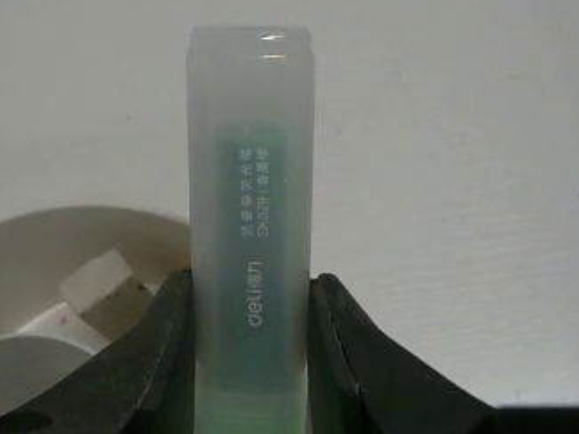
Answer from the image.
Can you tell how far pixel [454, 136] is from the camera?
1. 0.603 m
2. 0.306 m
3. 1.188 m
2.
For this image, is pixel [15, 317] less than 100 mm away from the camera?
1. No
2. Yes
1.
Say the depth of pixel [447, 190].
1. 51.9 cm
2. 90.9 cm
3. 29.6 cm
3.
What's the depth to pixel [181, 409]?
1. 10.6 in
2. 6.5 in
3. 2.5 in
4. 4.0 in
4.
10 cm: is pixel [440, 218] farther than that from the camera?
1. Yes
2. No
1.
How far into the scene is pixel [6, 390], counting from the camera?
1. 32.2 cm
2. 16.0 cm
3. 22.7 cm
2.
